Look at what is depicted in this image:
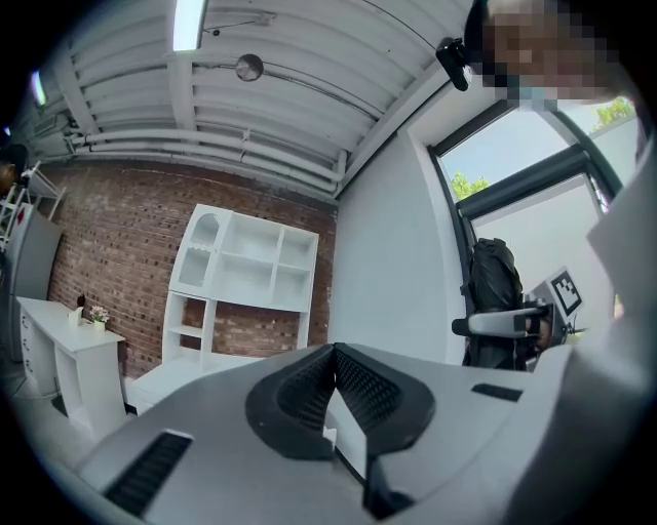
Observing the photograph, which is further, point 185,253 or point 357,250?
point 357,250

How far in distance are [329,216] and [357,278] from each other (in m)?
0.941

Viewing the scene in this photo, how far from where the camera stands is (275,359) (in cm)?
8.4

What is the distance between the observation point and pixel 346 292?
1304mm

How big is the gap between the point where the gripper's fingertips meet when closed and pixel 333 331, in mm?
1381

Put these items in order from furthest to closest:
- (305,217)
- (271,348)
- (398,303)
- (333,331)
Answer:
(305,217) → (333,331) → (271,348) → (398,303)

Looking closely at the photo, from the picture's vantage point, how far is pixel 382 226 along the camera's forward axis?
1.048 metres

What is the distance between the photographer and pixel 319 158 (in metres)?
1.622

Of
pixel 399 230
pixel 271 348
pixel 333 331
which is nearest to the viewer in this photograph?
pixel 399 230

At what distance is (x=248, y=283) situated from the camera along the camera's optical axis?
119.5 cm

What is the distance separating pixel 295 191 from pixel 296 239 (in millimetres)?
722

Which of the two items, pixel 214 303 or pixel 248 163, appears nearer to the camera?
pixel 214 303

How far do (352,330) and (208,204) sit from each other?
1749 mm

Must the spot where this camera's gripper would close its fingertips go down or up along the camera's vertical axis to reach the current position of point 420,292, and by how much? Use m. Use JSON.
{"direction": "down", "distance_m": 0.086}

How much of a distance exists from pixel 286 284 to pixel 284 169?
3.631 ft

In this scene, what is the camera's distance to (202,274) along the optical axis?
2.821 ft

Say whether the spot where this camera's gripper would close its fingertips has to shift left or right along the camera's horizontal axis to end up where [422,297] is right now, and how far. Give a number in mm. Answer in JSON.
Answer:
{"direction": "right", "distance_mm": 433}

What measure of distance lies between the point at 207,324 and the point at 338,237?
144.3 centimetres

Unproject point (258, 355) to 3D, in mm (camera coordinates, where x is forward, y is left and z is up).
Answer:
(1145, 614, -783)

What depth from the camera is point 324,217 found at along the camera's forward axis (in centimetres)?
178.2

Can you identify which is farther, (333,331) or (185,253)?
(333,331)

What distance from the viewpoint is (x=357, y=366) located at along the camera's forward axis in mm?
80

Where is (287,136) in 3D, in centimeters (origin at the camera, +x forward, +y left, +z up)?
(136.1, 45.2, 137.5)

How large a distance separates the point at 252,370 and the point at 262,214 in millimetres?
1634

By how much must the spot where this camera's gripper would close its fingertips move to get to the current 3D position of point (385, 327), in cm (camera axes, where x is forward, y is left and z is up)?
(72.5, -31.5, -31.7)

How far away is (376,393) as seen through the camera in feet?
0.206

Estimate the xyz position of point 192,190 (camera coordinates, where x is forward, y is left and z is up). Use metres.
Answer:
(1.185, 1.405, 0.759)
